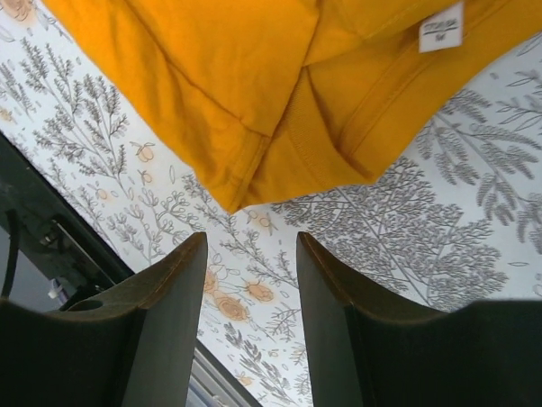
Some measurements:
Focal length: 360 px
- During a right-to-left gripper sweep in the camera's view, is the small white tag near 440,31 reached before or after the gripper's present spot?
- before
- If the next step is grabbing the small white tag near 440,31, which way, left or right in the camera image, should the gripper head?
- right
